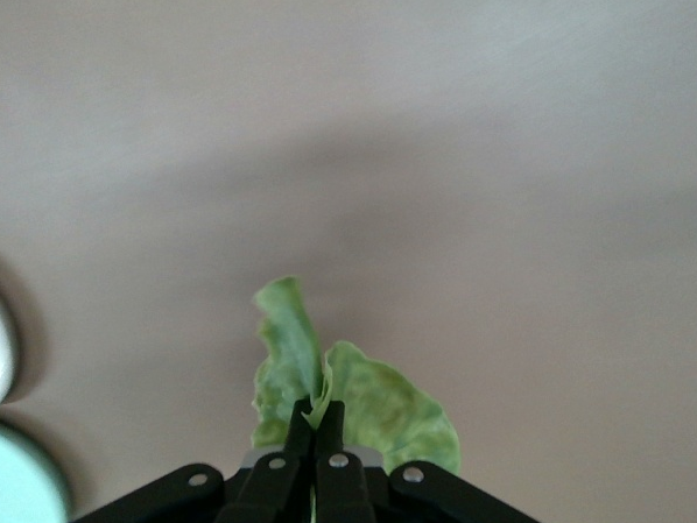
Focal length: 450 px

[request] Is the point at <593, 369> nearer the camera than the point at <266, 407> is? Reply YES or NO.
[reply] NO
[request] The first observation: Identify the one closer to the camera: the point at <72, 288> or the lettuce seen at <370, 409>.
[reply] Pretty sure it's the lettuce seen at <370, 409>.
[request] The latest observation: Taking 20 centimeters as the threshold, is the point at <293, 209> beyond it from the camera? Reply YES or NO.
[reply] YES
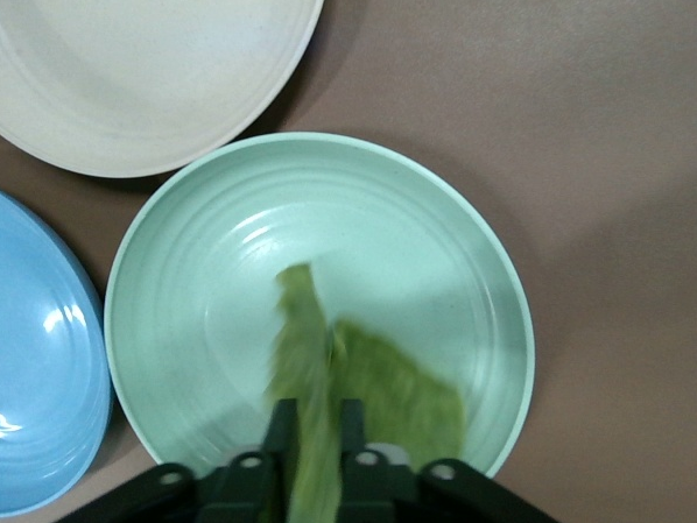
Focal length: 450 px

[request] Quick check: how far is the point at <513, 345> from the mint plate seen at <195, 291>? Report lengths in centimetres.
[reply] They're about 15.0 centimeters apart.
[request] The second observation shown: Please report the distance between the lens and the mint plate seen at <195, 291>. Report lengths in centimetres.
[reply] I'd estimate 22.3 centimeters.
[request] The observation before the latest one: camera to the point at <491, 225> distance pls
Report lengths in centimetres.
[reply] 32.1 centimeters, roughly.
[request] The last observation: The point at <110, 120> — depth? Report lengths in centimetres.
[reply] Roughly 21.4 centimeters from the viewpoint.
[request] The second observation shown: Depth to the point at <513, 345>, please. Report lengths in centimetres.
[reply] 18.8 centimeters, roughly.
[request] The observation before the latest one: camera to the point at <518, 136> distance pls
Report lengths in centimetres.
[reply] Roughly 29.8 centimeters.
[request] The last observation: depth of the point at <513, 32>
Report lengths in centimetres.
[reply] It's 18.8 centimeters away.
